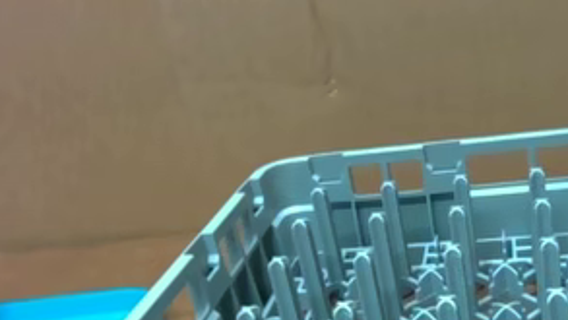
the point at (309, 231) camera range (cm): 45.4
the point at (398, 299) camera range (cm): 42.3
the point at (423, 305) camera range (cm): 42.9
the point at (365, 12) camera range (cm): 56.9
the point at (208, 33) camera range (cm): 61.7
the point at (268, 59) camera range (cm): 60.8
